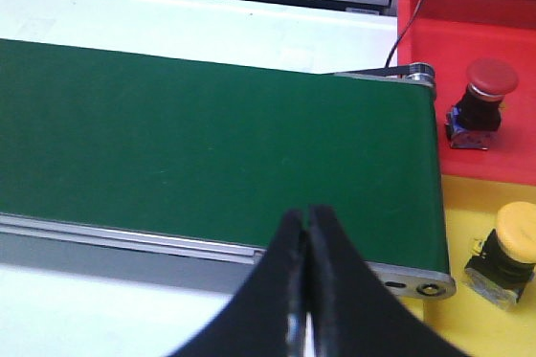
**For a loop over y counting down from height-1 in top-left-origin pixel coordinates, which is reached first, the yellow button at pixel <530, 234> or the red button at pixel <492, 77>?**
The yellow button

**If arms enter from the left and right edges of the photo and the nearer arm always does the grasp, should the left arm take the red button at pixel <492, 77>?**
No

**Would cropping away the left half of the photo leave the red button at pixel <492, 77> in it?**
Yes

